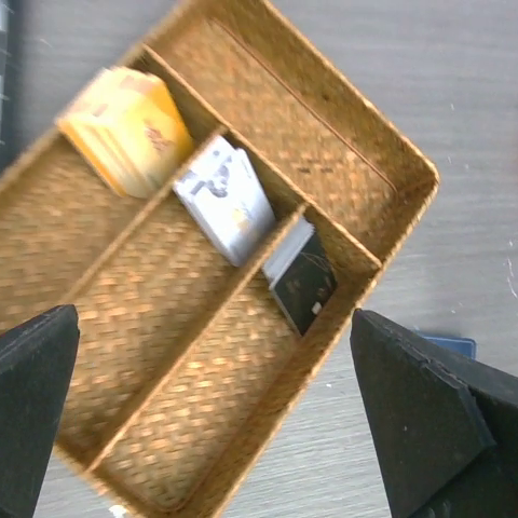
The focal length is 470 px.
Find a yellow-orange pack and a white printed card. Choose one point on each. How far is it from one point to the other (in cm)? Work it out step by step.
Yellow-orange pack: at (130, 130), depth ≈ 33.2 cm
White printed card: at (228, 200), depth ≈ 35.0 cm
Offset across the image ≈ 8.5 cm
Depth offset = 35.0 − 33.2 = 1.8 cm
Straight-line distance = √(offset across the image² + depth offset²) = √(8.5² + 1.8²) = 8.7 cm
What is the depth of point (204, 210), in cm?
34.1
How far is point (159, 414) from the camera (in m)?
0.367
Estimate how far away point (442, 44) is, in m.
0.492
